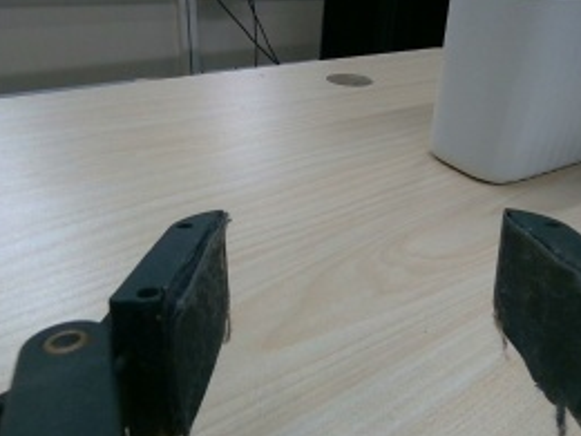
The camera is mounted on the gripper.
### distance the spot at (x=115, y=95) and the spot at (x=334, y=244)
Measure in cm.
It comes to 27.1 centimetres.

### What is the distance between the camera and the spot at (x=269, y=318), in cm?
It's 19.0 centimetres away.

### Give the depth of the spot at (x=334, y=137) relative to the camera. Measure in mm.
Roughly 355 millimetres from the viewpoint.

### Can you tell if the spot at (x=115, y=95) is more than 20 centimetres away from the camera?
Yes.

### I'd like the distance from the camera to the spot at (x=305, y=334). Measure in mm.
Maybe 183 millimetres.

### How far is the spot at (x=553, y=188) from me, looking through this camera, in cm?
Roughly 29.6 centimetres from the viewpoint.

